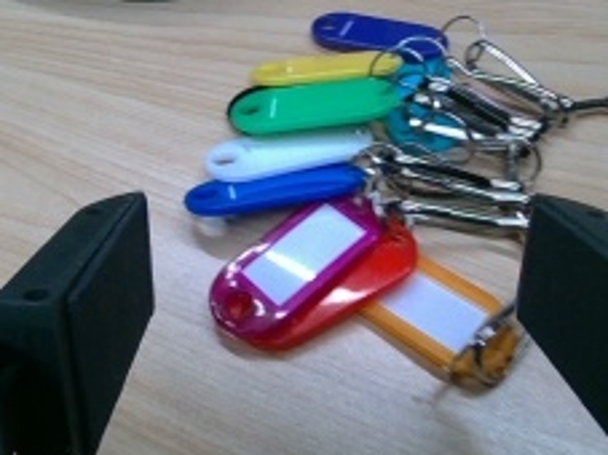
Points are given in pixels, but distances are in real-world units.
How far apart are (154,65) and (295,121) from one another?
0.07 metres

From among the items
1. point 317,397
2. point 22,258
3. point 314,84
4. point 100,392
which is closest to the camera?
point 100,392

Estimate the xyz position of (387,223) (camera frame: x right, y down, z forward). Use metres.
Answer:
(0.020, -0.001, 0.140)

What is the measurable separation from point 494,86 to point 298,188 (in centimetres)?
7.7

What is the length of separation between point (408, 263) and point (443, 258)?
1.4cm

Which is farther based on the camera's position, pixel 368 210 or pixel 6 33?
pixel 6 33

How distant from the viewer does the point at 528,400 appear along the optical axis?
0.12 m

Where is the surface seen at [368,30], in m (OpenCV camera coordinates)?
(0.022, -0.066, 0.195)

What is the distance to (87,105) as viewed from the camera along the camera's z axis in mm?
181

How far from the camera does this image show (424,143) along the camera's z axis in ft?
0.52

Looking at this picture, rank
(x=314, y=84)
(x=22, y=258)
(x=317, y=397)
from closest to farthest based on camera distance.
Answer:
(x=317, y=397) < (x=22, y=258) < (x=314, y=84)

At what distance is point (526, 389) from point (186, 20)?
0.541ft

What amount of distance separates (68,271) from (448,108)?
116mm

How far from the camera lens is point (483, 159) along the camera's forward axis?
0.529 feet

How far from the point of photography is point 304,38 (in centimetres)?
20.1

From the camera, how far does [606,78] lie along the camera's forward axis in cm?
18.7

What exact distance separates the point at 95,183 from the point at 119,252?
3.31 inches

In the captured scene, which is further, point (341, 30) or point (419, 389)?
point (341, 30)

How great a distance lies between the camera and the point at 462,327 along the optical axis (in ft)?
0.42

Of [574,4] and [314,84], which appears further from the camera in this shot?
[574,4]

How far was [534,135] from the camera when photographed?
0.16 m

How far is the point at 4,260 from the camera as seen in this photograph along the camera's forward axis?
14.5cm

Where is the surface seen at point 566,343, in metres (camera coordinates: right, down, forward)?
(0.040, 0.018, 0.089)
